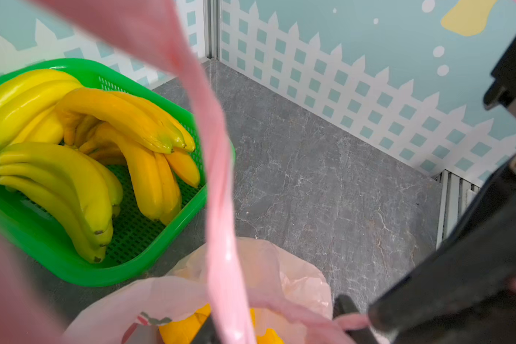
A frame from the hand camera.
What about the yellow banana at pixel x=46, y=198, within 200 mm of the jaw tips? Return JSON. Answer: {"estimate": false}
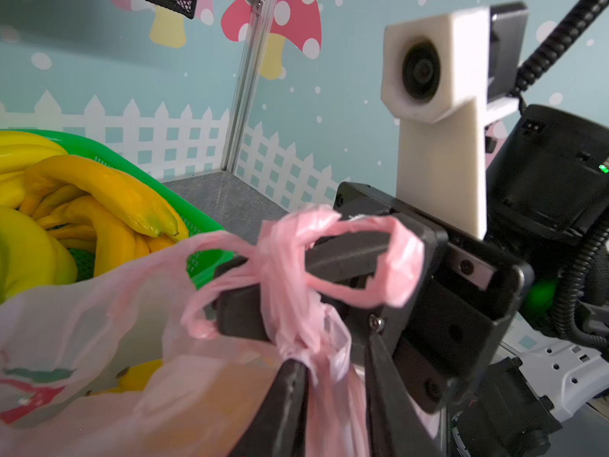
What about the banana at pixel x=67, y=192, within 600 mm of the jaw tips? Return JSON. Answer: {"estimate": true}
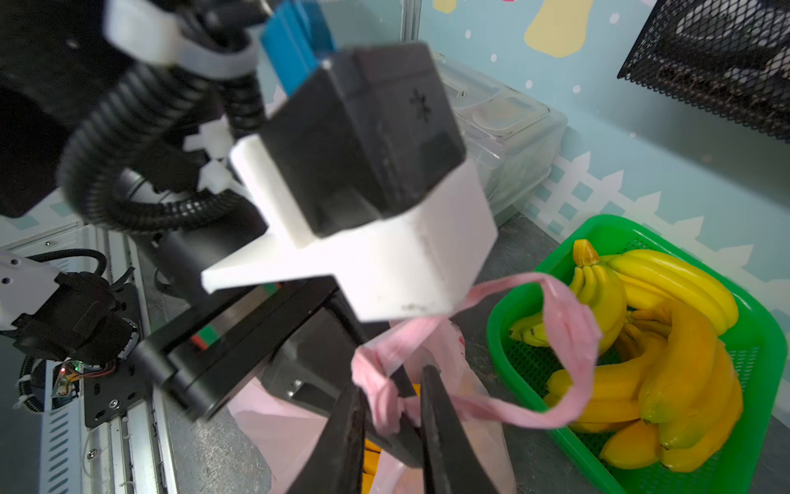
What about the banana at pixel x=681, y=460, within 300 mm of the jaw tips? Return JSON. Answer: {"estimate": false}
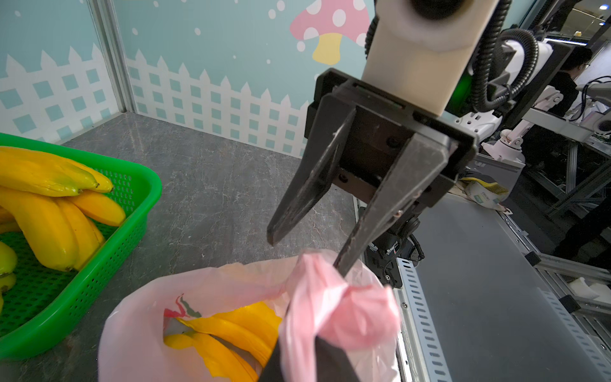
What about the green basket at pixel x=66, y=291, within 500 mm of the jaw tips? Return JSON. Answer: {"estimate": true}
